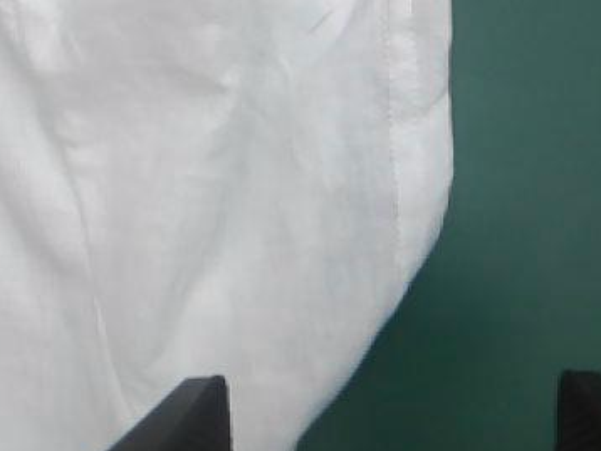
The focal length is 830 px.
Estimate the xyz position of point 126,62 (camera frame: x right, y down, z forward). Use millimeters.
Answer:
(-49, -46, 241)

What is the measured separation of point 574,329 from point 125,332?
0.423ft

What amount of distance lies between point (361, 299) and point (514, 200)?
0.053m

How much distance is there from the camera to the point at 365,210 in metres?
0.237

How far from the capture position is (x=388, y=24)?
239mm

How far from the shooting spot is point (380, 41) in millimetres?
239

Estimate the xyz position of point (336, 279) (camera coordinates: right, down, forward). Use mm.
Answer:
(10, 15, 237)

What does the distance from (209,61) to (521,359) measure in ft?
0.409

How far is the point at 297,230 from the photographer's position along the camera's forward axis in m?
0.238

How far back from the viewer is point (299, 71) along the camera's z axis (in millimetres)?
240

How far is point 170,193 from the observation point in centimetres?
24.0

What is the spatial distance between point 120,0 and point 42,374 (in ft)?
0.354

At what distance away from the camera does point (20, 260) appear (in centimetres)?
24.3

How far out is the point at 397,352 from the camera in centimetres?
24.0

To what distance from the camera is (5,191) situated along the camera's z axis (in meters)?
0.243

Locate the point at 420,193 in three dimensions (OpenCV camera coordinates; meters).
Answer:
(0.035, -0.009, 0.236)

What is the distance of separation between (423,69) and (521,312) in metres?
0.076

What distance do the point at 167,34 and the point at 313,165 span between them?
5.5 centimetres
